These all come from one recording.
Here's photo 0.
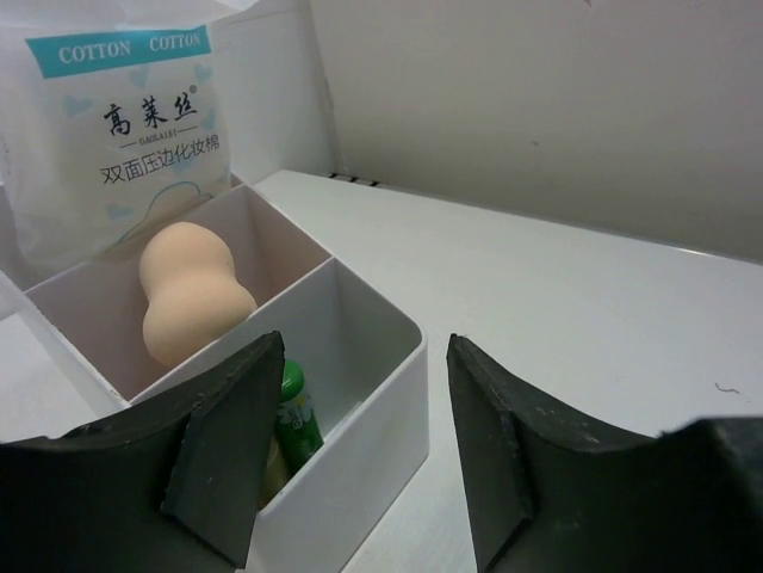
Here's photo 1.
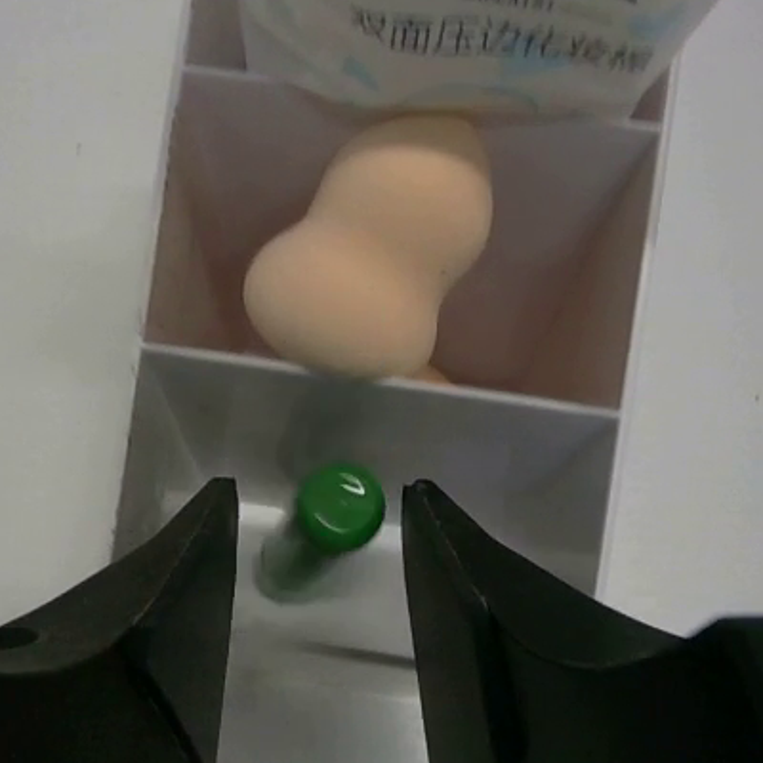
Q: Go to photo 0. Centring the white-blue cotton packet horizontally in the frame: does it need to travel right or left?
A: right
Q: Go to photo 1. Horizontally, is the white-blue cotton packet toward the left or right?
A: right
